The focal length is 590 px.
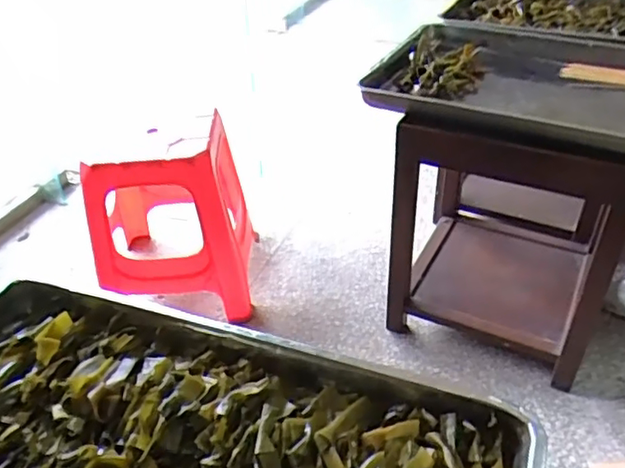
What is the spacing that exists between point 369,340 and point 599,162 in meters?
0.644

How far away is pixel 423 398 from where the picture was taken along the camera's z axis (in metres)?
0.526

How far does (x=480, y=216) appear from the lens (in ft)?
4.847

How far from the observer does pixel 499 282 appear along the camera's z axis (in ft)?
4.284

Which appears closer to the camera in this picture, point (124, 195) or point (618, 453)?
point (618, 453)

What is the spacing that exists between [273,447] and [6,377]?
289 millimetres

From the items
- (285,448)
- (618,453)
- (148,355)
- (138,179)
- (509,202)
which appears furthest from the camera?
(509,202)

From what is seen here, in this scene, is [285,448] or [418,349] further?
[418,349]

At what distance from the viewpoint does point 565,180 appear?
968 mm

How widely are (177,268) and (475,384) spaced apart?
68.9cm

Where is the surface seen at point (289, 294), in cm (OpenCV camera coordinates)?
(-5.8, 15.0, 145.6)

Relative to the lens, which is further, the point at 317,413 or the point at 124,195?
the point at 124,195

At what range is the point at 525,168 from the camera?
37.36 inches

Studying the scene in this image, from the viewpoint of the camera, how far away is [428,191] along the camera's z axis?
161.9 centimetres

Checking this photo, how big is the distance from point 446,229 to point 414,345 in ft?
0.971

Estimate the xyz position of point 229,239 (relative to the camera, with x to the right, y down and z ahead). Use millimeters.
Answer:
(-184, 12, 1292)

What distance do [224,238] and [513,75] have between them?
666mm

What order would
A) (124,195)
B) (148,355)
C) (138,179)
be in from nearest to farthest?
(148,355), (138,179), (124,195)

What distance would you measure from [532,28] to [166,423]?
1.022 metres

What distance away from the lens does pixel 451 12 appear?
1136 millimetres

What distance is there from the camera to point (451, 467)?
0.473 meters

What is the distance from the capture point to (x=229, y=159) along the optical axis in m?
1.462

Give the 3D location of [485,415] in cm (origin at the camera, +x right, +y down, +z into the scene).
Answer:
(14.9, 15.6, 50.8)
